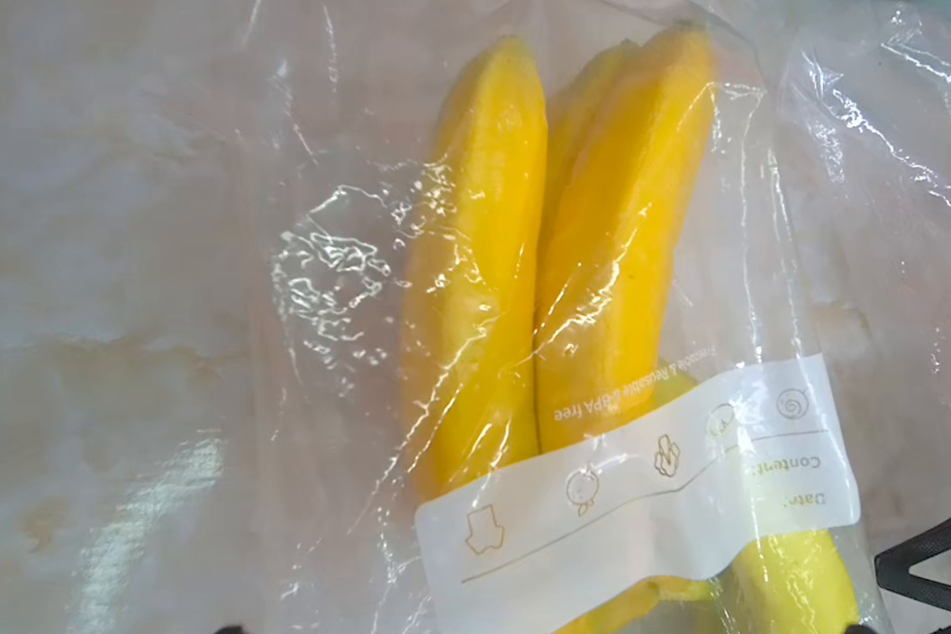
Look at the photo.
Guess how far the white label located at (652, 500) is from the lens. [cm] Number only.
16.5
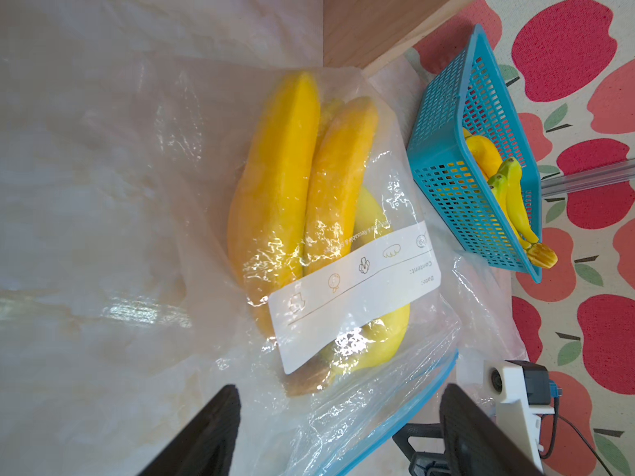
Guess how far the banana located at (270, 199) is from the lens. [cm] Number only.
15.0
